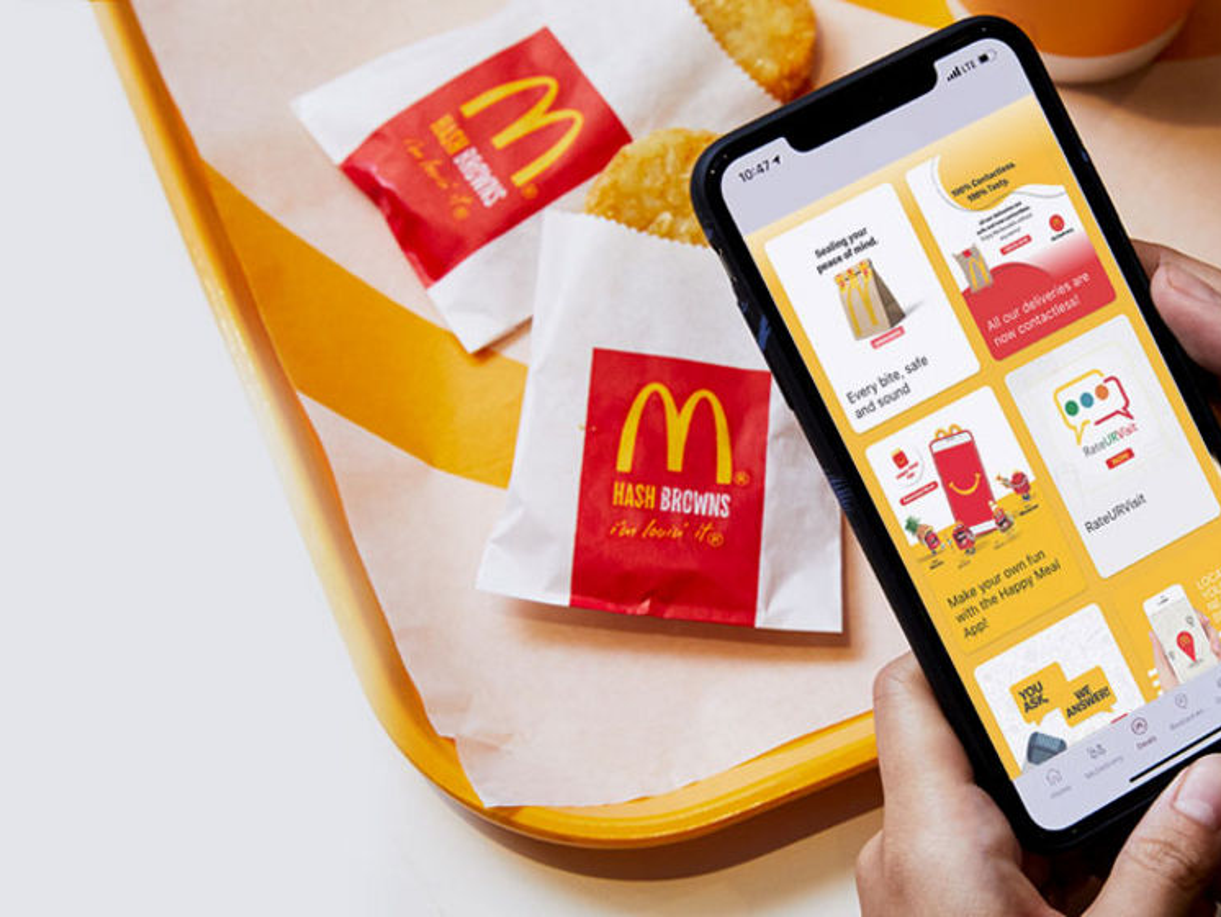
Input: will need to grip the black smartphone at 1010,426, how wide is it
(Unit: m)
Output: around 0.075 m
Input: how long is the thing, the black smartphone at 1010,426
(Unit: m)
Output: around 0.155 m
Input: Guess how far the black smartphone at 1010,426 is from the lens. (Unit: m)
Output: around 0.348 m
Input: Please estimate how far the fried hash brown piece at 653,184 lies from the black smartphone at 1010,426. (Unit: m)
Output: around 0.101 m
